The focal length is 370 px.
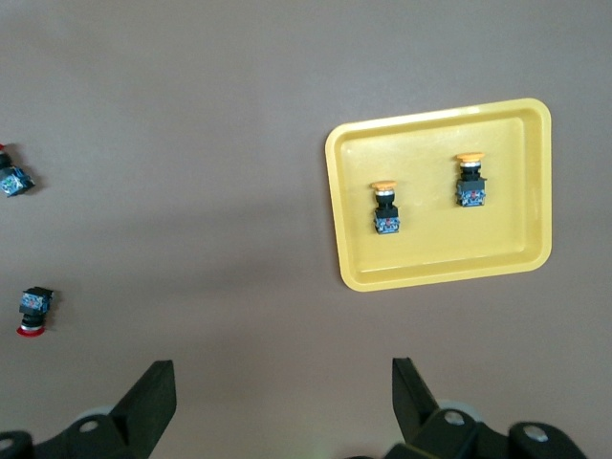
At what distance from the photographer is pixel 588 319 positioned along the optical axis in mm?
626

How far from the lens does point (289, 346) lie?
0.649 m

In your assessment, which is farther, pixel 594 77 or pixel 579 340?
pixel 579 340

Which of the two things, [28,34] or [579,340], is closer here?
[28,34]

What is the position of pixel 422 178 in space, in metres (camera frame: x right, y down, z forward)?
(0.180, -0.083, 0.585)

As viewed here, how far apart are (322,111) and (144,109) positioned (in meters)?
0.276

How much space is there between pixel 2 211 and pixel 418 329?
2.391 feet

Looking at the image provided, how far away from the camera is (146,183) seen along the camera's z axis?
23.43 inches

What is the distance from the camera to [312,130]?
0.573m

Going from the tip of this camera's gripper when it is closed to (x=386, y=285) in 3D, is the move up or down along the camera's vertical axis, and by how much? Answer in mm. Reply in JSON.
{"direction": "down", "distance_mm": 28}

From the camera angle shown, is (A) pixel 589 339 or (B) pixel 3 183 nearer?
(B) pixel 3 183

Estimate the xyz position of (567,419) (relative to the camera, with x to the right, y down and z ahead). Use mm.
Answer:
(471, 342, 666)

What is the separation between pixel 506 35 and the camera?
53.8cm

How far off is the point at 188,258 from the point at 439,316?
436 mm

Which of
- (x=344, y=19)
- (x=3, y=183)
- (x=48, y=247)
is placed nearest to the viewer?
(x=344, y=19)

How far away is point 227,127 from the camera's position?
575mm

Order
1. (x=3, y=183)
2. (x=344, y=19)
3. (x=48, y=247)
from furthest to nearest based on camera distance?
1. (x=48, y=247)
2. (x=3, y=183)
3. (x=344, y=19)

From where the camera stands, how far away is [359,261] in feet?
2.017

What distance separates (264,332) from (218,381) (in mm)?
130

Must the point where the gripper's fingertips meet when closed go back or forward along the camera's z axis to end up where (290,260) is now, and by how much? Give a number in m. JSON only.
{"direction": "forward", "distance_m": 0.453}

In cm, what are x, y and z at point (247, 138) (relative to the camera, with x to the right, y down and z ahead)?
(-9.5, -14.5, 57.7)

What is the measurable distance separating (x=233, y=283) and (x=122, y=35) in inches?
16.48

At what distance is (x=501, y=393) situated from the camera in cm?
65.8

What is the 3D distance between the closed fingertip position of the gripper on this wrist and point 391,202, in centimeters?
44.1

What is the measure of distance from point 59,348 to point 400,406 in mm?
727

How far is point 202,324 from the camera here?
2.114ft

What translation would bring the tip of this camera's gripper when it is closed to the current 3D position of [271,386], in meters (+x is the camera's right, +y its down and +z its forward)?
(-0.056, 0.222, 0.503)
